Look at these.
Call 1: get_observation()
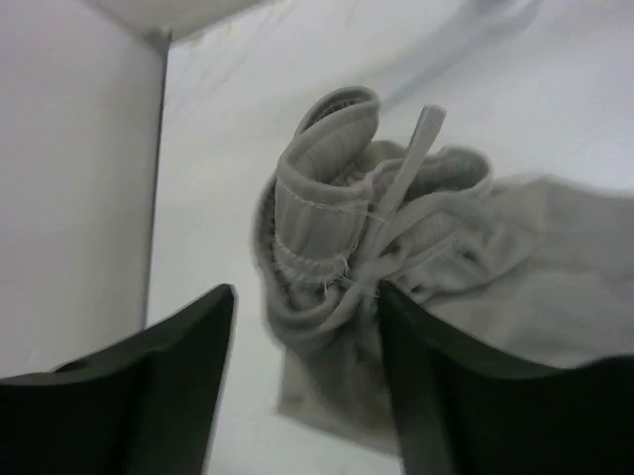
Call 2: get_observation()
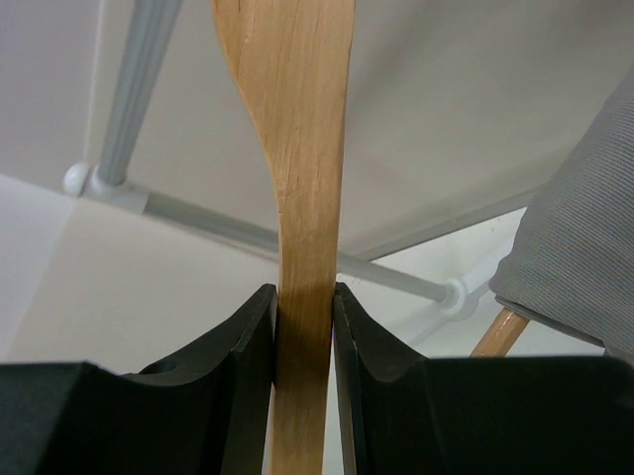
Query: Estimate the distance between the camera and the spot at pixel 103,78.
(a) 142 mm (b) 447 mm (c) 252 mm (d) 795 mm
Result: (b)
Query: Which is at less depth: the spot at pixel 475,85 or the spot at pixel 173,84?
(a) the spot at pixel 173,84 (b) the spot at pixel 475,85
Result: (b)
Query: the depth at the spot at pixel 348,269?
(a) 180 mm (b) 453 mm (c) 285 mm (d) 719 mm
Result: (b)
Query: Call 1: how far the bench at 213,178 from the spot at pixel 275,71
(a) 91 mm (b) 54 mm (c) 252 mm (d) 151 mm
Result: (d)
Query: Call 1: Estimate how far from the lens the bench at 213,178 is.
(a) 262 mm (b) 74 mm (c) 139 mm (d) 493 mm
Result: (d)
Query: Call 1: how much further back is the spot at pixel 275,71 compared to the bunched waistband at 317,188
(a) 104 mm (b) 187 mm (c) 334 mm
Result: (c)
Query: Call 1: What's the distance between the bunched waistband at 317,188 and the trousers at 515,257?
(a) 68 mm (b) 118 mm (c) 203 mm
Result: (c)
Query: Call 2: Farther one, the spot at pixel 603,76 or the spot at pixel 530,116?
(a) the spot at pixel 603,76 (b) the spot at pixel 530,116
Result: (b)
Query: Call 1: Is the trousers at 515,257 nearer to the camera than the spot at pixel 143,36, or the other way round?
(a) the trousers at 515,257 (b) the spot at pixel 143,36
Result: (a)
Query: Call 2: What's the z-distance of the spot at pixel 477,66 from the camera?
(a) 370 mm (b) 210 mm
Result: (a)
